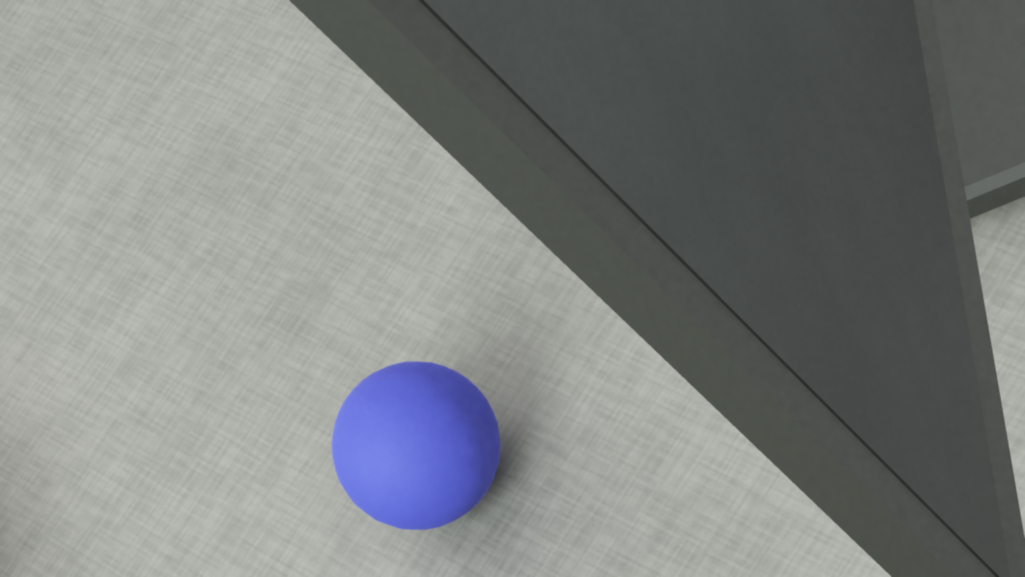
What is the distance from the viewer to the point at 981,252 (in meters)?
0.792

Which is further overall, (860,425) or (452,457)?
(452,457)

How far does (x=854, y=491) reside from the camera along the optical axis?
1.851 ft

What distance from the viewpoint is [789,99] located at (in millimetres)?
599

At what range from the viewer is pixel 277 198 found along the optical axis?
91.9 cm

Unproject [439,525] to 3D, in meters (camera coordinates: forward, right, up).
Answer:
(0.823, -0.016, -0.052)

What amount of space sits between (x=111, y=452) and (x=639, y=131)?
0.394 meters

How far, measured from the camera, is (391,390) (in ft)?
2.669

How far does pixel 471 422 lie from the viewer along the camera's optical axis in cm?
81.4

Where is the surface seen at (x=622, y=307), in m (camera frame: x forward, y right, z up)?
(0.524, 0.015, -0.003)

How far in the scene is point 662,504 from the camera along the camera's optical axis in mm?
805

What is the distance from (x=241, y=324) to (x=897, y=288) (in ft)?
1.047

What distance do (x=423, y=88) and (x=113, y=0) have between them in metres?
0.521

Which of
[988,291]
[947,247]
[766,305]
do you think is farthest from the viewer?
[988,291]

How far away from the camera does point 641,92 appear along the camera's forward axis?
54.1 cm

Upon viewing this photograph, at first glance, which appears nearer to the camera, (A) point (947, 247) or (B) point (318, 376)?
(A) point (947, 247)

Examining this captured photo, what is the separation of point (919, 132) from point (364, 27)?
0.661ft

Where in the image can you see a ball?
(416, 445)
